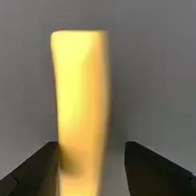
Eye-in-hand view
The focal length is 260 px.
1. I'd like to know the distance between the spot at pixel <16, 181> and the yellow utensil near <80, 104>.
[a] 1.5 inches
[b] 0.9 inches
a
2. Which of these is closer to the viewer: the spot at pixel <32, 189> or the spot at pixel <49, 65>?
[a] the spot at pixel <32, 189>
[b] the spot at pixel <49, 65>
a
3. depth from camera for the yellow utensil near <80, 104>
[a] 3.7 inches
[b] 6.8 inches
a
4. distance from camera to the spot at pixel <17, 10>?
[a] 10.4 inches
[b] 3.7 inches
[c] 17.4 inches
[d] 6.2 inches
b
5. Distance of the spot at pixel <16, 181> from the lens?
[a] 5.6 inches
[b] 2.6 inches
b
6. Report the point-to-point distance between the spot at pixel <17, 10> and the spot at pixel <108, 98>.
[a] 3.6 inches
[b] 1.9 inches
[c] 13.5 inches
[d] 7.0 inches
b
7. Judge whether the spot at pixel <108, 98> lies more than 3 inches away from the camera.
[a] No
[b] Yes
b
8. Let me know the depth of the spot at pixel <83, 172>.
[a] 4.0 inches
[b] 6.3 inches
a
